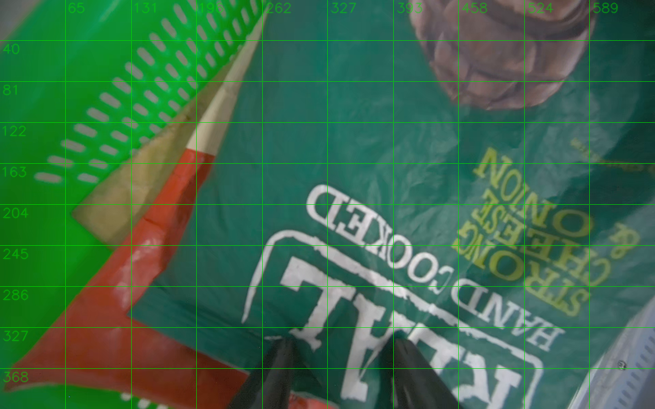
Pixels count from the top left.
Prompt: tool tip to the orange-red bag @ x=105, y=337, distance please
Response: Around 8.6 centimetres

